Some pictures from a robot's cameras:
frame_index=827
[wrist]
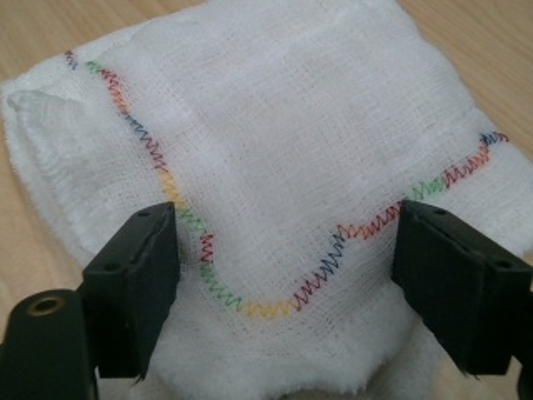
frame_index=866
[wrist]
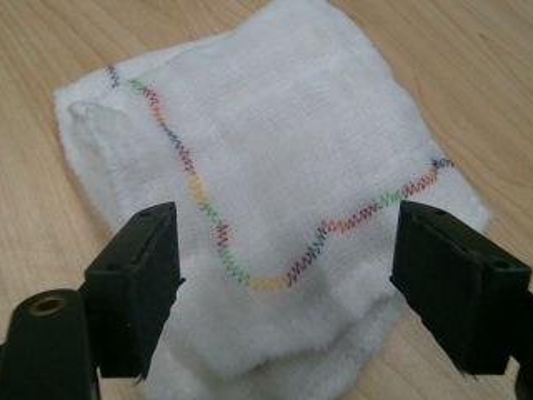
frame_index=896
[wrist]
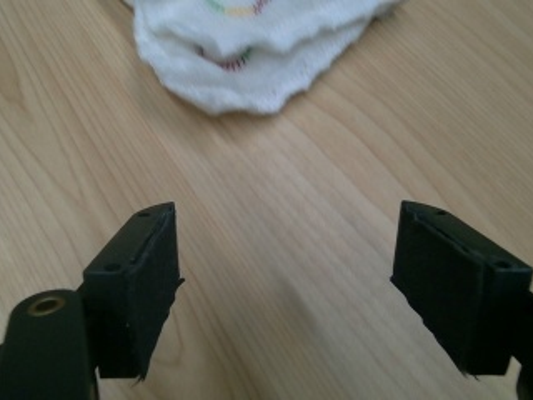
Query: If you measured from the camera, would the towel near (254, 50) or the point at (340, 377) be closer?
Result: point at (340, 377)
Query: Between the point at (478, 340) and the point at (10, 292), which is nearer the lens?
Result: point at (478, 340)
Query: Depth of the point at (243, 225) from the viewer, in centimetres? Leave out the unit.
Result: 14.4
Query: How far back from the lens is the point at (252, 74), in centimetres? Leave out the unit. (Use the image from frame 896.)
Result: 16.9
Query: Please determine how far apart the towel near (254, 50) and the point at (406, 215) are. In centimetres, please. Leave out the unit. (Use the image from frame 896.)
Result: 11.5
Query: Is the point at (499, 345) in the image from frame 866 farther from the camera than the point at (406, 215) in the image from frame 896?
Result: no
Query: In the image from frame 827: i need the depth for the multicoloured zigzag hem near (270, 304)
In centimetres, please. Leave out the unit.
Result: 8.9
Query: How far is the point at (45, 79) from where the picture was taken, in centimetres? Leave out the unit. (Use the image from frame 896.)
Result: 15.1
